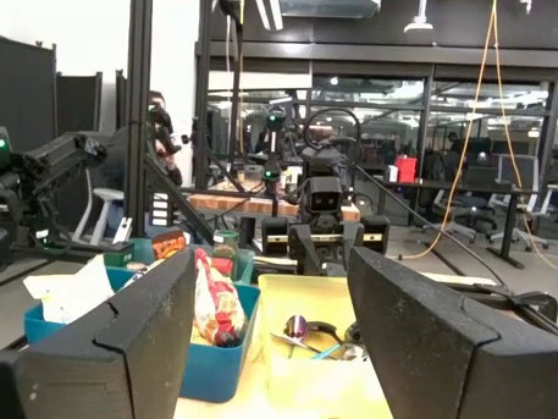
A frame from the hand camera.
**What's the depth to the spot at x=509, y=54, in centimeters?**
415.6 cm

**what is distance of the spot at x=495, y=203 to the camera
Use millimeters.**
4790 mm

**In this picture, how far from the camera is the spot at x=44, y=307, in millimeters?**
444 mm

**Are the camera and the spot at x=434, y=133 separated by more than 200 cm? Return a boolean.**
true

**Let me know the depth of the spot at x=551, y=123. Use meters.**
4.322 m

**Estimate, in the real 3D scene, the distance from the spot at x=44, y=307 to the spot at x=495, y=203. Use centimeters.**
513.8 cm

